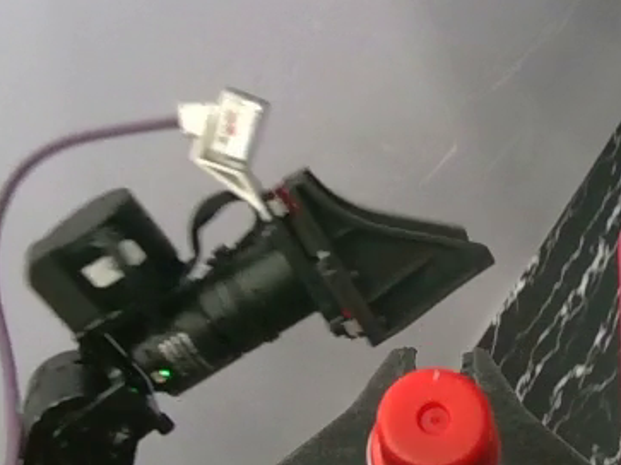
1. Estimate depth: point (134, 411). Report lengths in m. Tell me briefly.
From the viewpoint of this photo, point (134, 411) is 0.432 metres away.
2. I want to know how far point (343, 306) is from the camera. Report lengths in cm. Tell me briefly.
Point (343, 306) lies at roughly 40.2 centimetres from the camera.
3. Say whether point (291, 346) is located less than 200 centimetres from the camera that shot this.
yes
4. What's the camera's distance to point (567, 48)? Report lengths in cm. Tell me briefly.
Relative to the camera, point (567, 48) sits at a depth of 83.3 centimetres.
